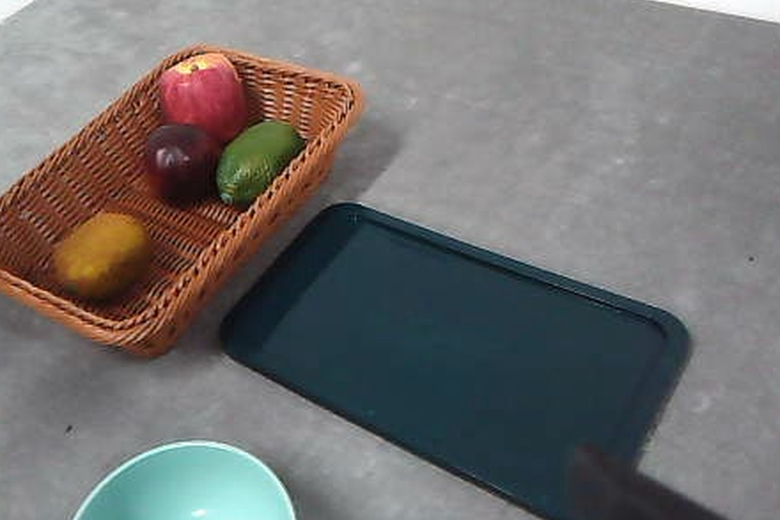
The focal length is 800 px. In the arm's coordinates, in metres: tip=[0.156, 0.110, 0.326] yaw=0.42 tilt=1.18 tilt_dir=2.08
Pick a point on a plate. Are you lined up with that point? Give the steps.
Plate: pixel (458, 352)
Where the gripper would land if lowered straight down: below the image
Offset right in the image ≈ 0.060 m
Offset up in the image ≈ 0.267 m
Image right, in the arm's axes = (cos(yaw), sin(yaw)) = (cos(0.42), sin(0.42)) = (0.913, 0.408)
Image up, in the arm's axes = (-sin(yaw), cos(yaw)) = (-0.408, 0.913)
Move = offset right × image right + offset up × image up = 0.060 × (0.913, 0.408) + 0.267 × (-0.408, 0.913) = (-0.054, 0.268) m
Goal = tip + move = (0.156, 0.110) + (-0.054, 0.268) = (0.102, 0.378) m
Distance to move = √((-0.054)² + 0.268²) = 0.273 m
Lined up (within 0.02 m)? 0.273 ≥ 0.02, so no
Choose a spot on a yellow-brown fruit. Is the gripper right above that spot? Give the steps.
Yellow-brown fruit: pixel (105, 252)
Where the gripper would land if lowered straight down: below the image
Offset right in the image ≈ -0.168 m
Offset up in the image ≈ 0.343 m
Image right, in the arm's axes = (cos(yaw), sin(yaw)) = (cos(0.42), sin(0.42)) = (0.913, 0.408)
Image up, in the arm's axes = (-sin(yaw), cos(yaw)) = (-0.408, 0.913)
Move = offset right × image right + offset up × image up = -0.168 × (0.913, 0.408) + 0.343 × (-0.408, 0.913) = (-0.293, 0.245) m
Goal = tip + move = (0.156, 0.110) + (-0.293, 0.245) = (-0.137, 0.355) m
Distance to move = √((-0.293)² + 0.245²) = 0.382 m
Lined up (within 0.02 m)? 0.382 ≥ 0.02, so no
